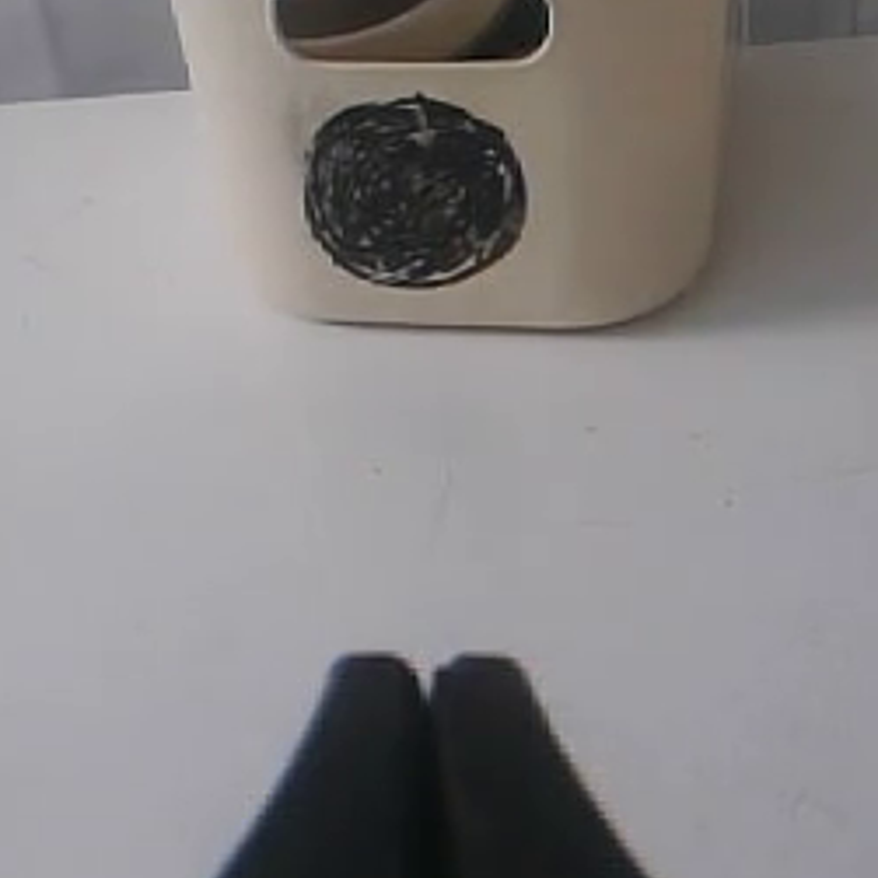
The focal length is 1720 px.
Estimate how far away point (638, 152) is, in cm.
48.8
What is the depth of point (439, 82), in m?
0.477
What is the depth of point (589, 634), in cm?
40.5
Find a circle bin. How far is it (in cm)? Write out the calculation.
Location: (529, 190)
Endpoints: (176, 8), (732, 8)
Span in pixels = 732 − 176 = 556 px
Physical span ≈ 15.8 cm
Distance from the camera = focal length × physical span / span in pixels = 1720 × 15.8 / 556 = 48.9 cm
